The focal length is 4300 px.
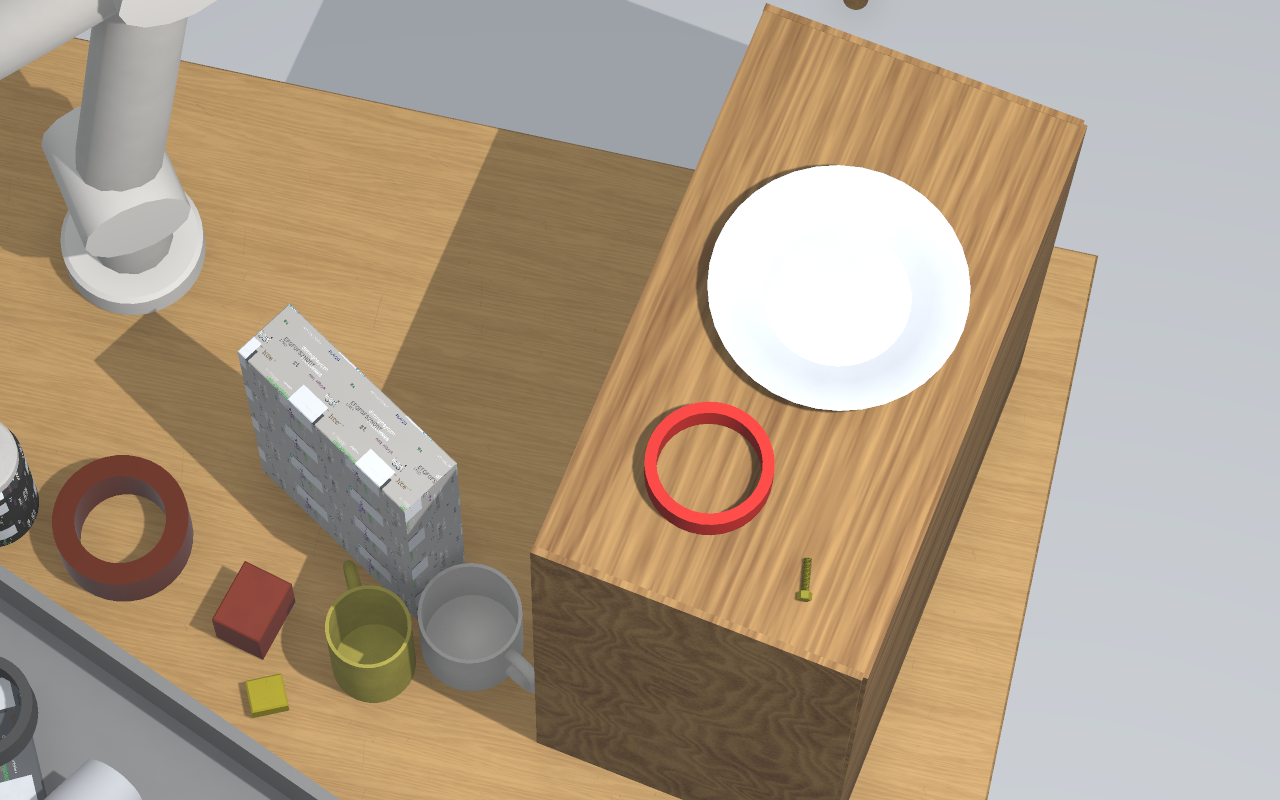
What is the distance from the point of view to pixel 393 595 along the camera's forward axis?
3.493 m

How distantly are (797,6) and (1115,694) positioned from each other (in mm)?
841

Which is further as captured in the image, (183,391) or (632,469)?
(183,391)

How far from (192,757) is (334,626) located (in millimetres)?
163

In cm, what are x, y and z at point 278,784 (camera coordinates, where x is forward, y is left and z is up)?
(351.6, 29.5, -31.4)

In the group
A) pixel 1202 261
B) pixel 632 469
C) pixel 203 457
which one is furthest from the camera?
pixel 1202 261

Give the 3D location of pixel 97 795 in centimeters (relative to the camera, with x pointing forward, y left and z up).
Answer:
(344.0, 43.4, -31.6)

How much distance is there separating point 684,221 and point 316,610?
613 mm

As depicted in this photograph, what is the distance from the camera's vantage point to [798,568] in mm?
3072

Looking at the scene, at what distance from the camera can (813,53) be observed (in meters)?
3.207

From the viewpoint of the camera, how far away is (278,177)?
3.728 meters

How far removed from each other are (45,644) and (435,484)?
44.0cm

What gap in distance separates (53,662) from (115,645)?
0.093 metres

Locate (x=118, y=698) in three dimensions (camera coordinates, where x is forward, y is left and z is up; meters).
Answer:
(3.566, 0.432, -0.247)

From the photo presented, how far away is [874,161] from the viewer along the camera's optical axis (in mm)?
3179

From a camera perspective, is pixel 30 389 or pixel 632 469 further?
pixel 30 389

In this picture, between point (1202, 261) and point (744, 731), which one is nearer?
point (744, 731)

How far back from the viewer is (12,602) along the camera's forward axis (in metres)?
3.576

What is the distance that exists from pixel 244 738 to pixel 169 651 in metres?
0.140

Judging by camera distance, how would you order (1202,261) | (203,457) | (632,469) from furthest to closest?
(1202,261) → (203,457) → (632,469)

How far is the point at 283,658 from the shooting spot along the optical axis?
141.03 inches

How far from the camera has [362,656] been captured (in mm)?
3579

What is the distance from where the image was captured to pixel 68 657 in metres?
3.577
